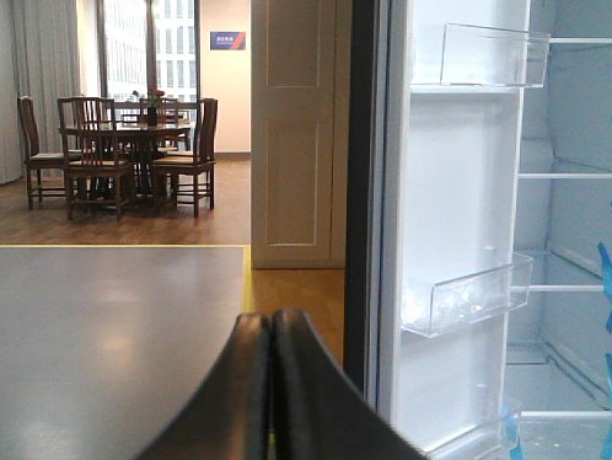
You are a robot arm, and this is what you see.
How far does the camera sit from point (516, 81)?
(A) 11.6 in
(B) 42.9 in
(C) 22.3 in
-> B
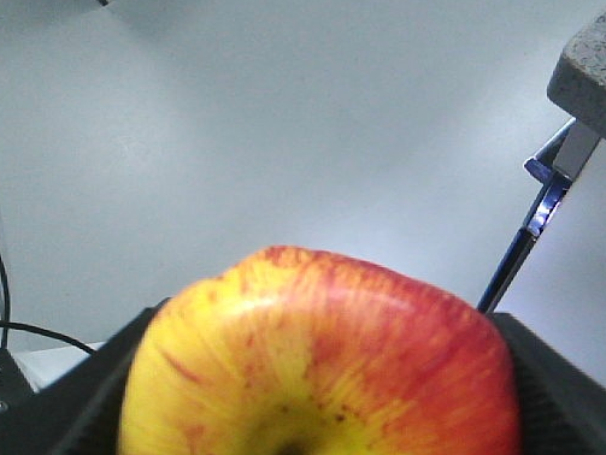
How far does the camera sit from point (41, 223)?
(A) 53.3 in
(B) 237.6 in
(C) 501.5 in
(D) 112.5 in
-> A
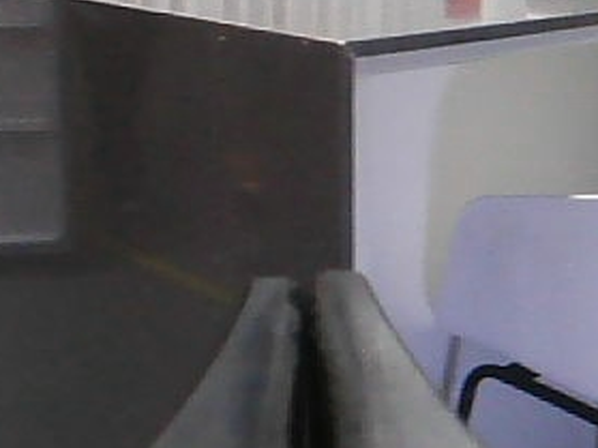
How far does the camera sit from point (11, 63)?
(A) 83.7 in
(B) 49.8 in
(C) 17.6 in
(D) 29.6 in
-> B
